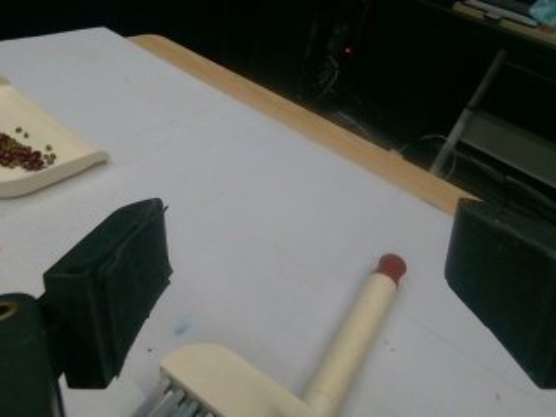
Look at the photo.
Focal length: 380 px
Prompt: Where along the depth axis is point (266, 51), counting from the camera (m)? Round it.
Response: 1.60 m, roughly.

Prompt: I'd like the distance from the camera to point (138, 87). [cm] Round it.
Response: Around 46 cm.

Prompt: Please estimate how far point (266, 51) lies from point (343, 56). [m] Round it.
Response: approx 0.50 m

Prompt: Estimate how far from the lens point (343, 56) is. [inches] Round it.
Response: About 75 in from the camera.

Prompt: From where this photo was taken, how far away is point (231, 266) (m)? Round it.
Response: Approximately 0.28 m.

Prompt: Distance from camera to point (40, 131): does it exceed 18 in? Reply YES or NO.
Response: NO

